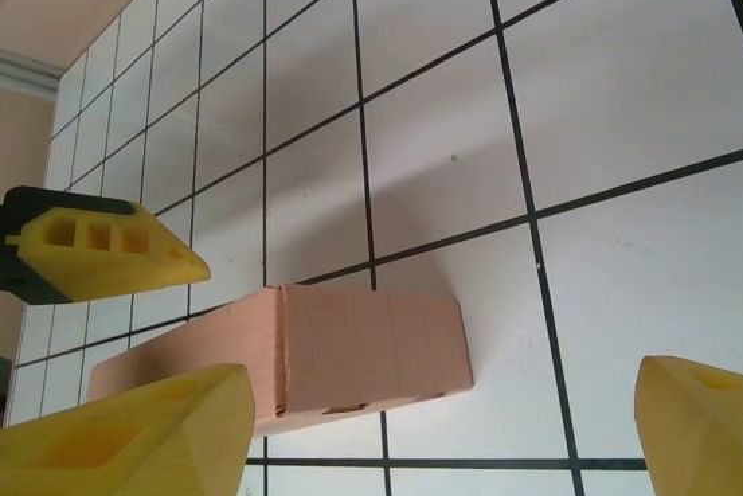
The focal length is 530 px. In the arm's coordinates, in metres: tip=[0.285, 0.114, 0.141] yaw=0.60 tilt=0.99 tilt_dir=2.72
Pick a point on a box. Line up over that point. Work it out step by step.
Box: pixel (327, 355)
Where the gripper would land: (668, 376)
Offset right in the image ~ -0.086 m
Offset up in the image ~ 0.008 m
Image right, in the arm's axes = (cos(yaw), sin(yaw)) = (cos(0.60), sin(0.60)) = (0.825, 0.565)
Image up, in the arm's axes = (-sin(yaw), cos(yaw)) = (-0.565, 0.825)
Move = offset right * image right + offset up * image up = -0.086 * (0.825, 0.565) + 0.008 * (-0.565, 0.825) = (-0.075, -0.042) m
Target = tip + move = (0.285, 0.114) + (-0.075, -0.042) = (0.210, 0.072) m
Distance to move = sqrt((-0.075)**2 + (-0.042)**2) = 0.086 m
Lined up before the move (within 0.02 m)? 0.086 >= 0.02, so no
